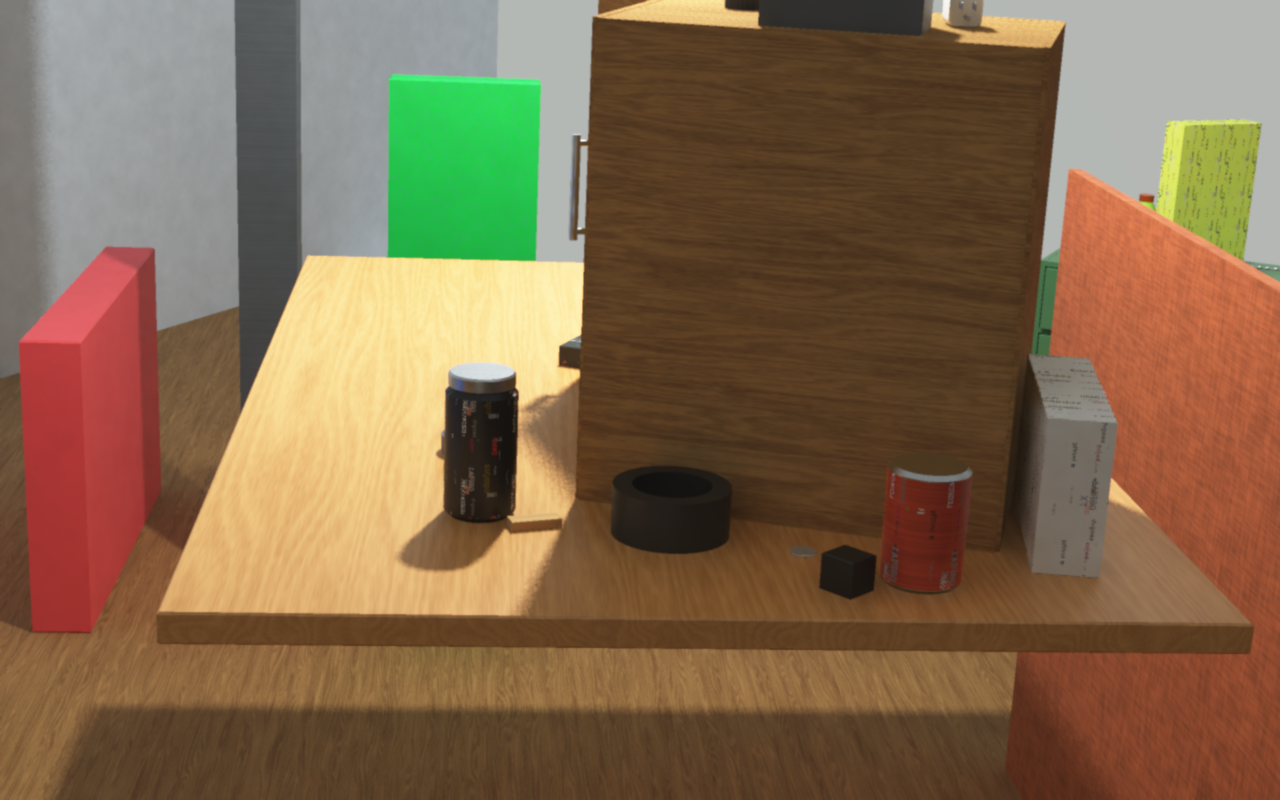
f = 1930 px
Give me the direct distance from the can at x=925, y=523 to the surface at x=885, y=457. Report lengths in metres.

about 0.14 m

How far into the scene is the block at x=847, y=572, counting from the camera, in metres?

about 1.68 m

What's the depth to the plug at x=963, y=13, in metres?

about 1.83 m

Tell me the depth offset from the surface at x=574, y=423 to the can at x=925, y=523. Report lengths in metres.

about -0.47 m

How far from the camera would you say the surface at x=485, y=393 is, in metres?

about 1.79 m

